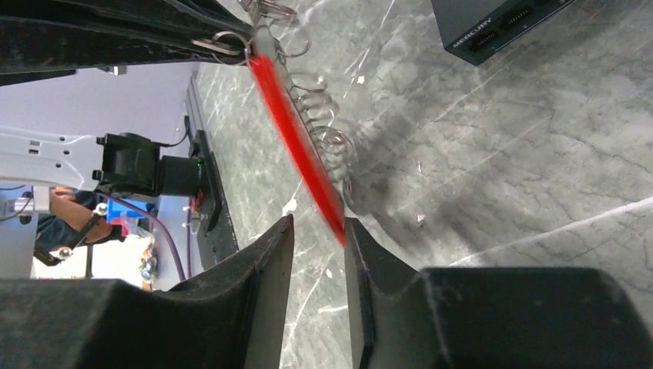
closest to lens, pixel (333, 161) or pixel (533, 141)	Pixel (533, 141)
camera-to-pixel (494, 176) distance	15.1 cm
lens-to-pixel (252, 51) distance	17.5 cm
farther from lens, pixel (159, 134) or pixel (262, 102)	Pixel (159, 134)
lens-to-pixel (500, 95) distance	15.2 cm
direct distance pixel (333, 161)–pixel (533, 141)	14.3 cm
real distance pixel (252, 51) to pixel (494, 176)	13.6 cm
